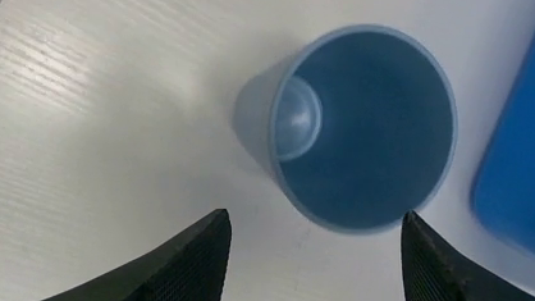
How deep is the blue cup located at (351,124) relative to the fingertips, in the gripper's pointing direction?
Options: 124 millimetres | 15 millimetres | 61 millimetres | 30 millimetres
124 millimetres
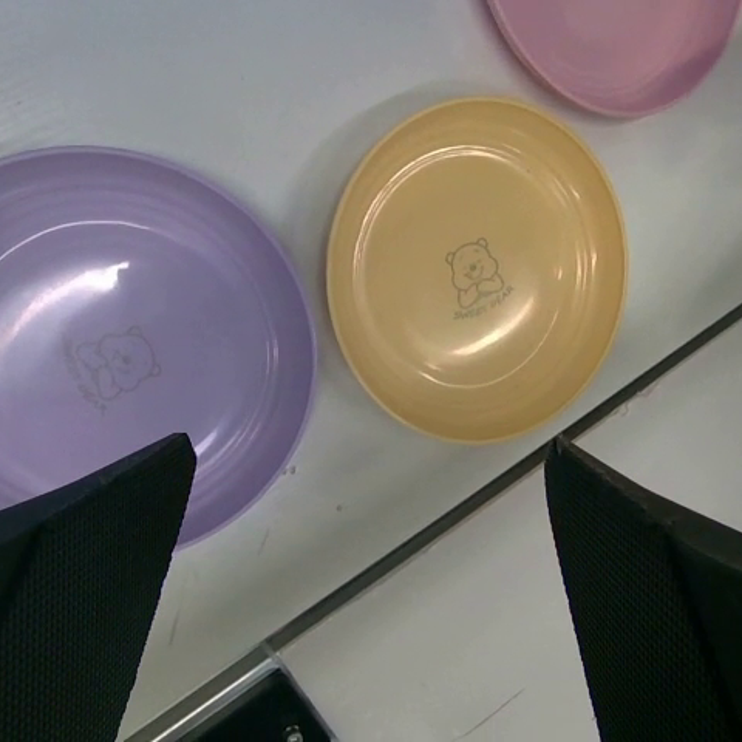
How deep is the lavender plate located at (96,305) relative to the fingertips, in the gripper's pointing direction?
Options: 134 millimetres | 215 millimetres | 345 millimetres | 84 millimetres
134 millimetres
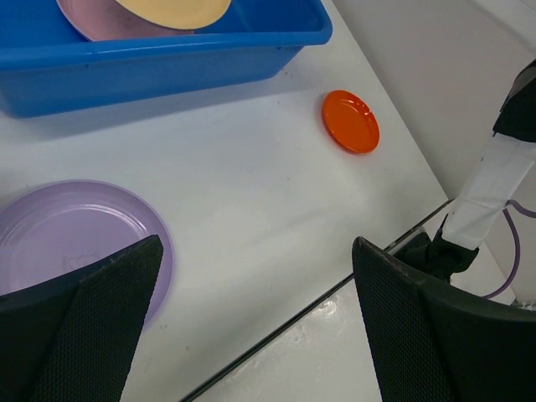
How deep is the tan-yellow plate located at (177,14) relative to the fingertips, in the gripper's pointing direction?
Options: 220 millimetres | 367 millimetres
367 millimetres
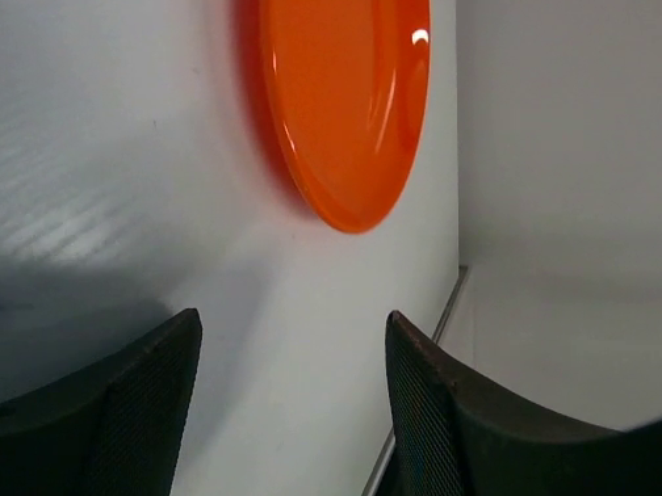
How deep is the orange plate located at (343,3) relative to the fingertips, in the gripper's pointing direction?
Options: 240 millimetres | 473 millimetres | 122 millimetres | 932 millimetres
122 millimetres
